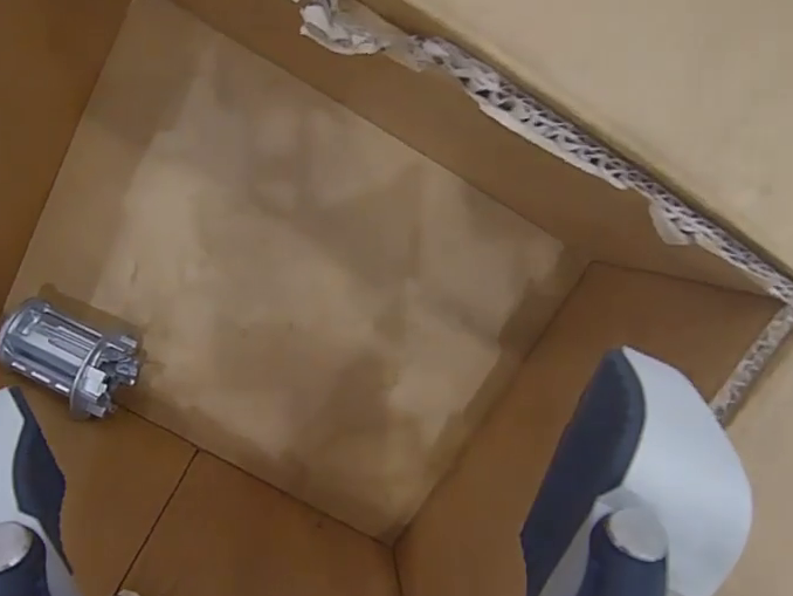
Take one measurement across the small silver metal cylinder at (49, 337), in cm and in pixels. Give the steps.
Physical span ≈ 7.1 cm
Endpoints: (11, 311), (121, 387)
Apparent span = √((121 − 11)² + (387 − 311)²) = 134 px
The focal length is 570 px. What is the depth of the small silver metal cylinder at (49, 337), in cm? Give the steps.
Distance from the camera = focal length × physical span ÷ apparent span = 570 × 7.1 ÷ 134 = 30.2 cm
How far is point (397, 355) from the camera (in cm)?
34.9
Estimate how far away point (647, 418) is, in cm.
8.7
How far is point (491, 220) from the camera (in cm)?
33.2
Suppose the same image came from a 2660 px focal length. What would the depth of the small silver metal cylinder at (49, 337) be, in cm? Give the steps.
Distance from the camera = focal length × physical span ÷ apparent span = 2660 × 7.1 ÷ 134 = 140.9 cm
